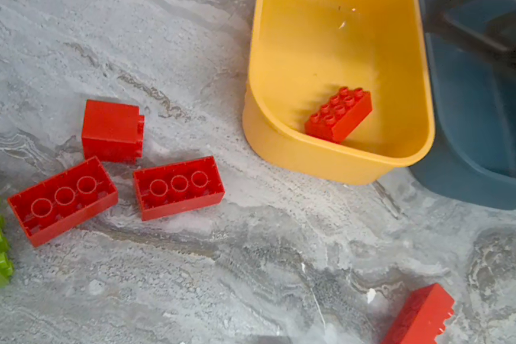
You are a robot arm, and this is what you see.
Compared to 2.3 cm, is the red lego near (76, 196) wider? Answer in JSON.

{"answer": true}

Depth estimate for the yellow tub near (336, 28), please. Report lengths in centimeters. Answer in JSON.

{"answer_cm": 44.3}

